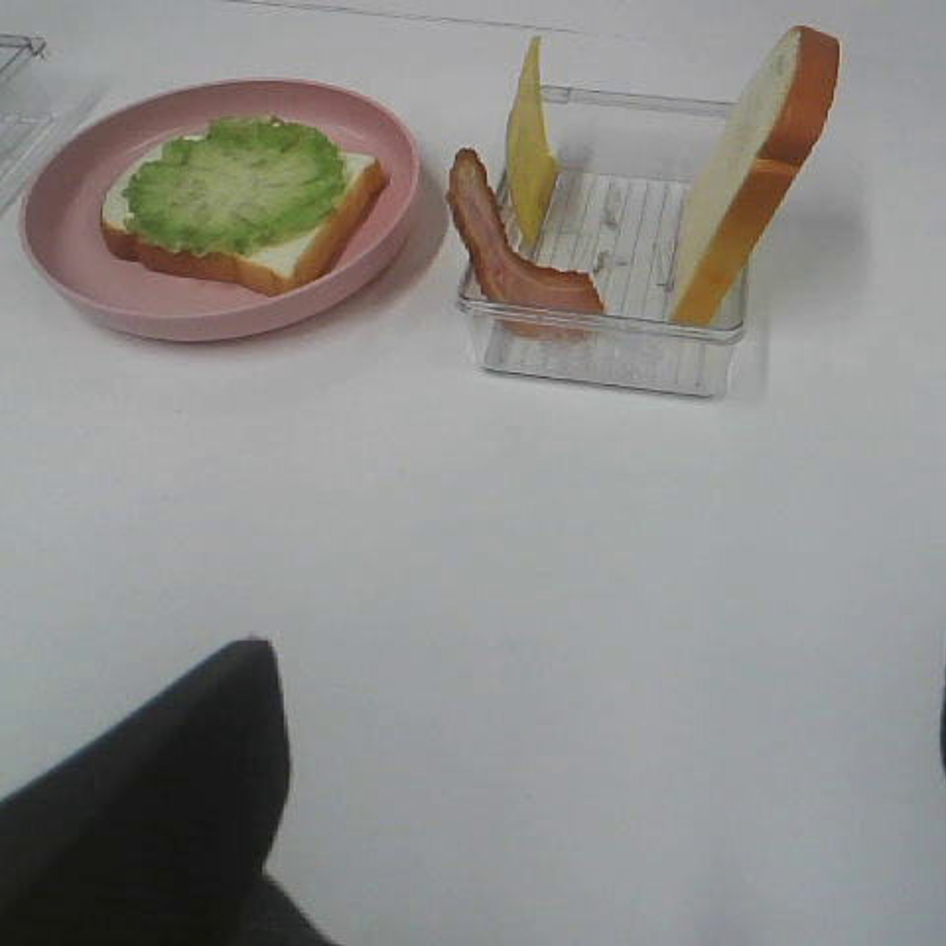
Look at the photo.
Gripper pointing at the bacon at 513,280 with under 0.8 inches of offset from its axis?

No.

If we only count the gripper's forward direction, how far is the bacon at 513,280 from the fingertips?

362 millimetres more.

